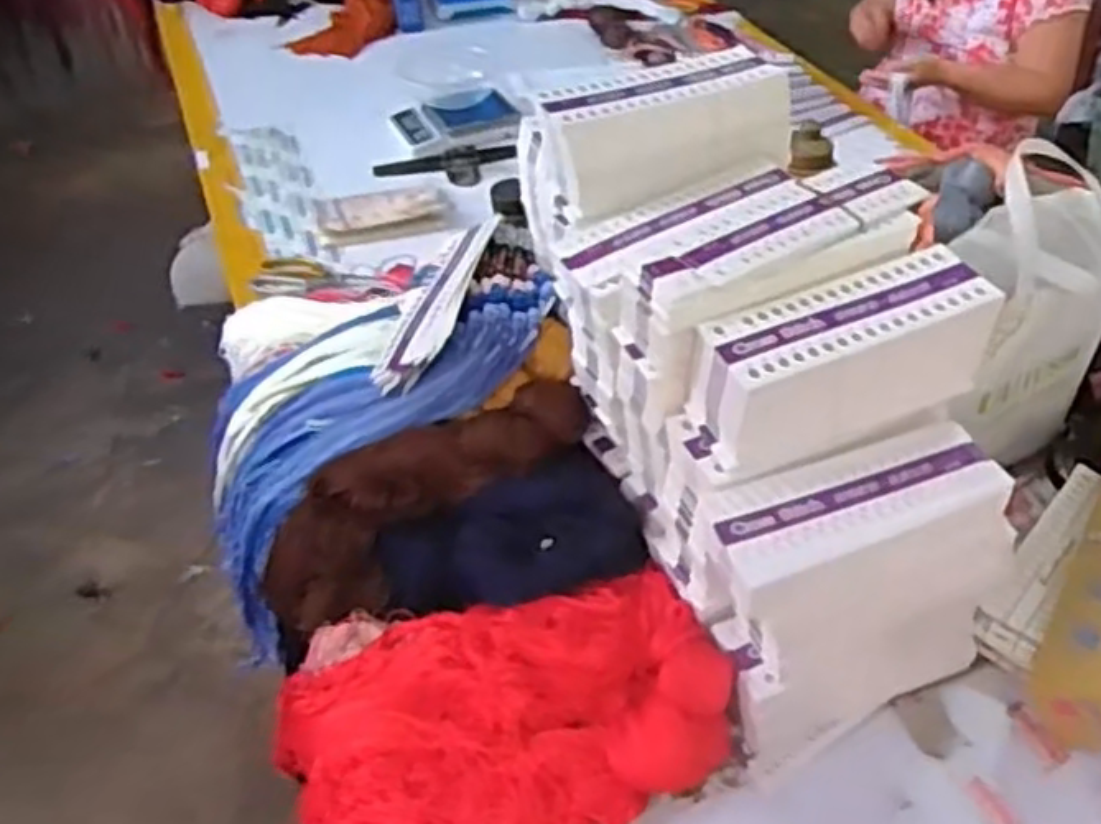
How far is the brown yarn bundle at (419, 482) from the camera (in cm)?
105.4
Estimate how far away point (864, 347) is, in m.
0.836
